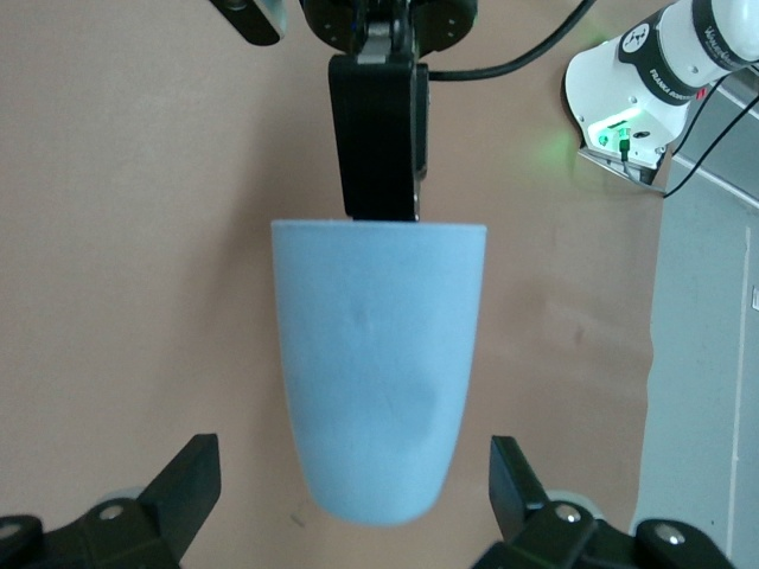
Prompt: Is the light-blue cup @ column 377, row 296 less than 0.1 metres from where the fingers end?
Response: yes

